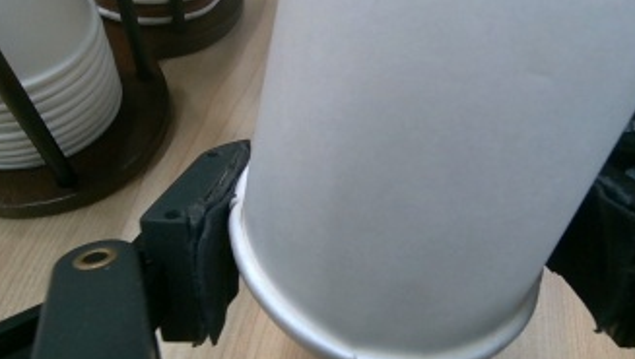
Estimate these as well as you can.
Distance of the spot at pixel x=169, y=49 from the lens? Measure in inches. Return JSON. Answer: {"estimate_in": 9.2}
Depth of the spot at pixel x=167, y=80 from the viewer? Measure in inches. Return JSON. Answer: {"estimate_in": 9.1}
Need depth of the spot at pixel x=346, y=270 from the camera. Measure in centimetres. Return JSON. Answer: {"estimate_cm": 6.7}
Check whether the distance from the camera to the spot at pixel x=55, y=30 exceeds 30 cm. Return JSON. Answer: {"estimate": false}
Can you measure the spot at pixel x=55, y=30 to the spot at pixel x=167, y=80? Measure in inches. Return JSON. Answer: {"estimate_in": 3.3}
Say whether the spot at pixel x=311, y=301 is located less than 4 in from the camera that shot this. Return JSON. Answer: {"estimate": true}
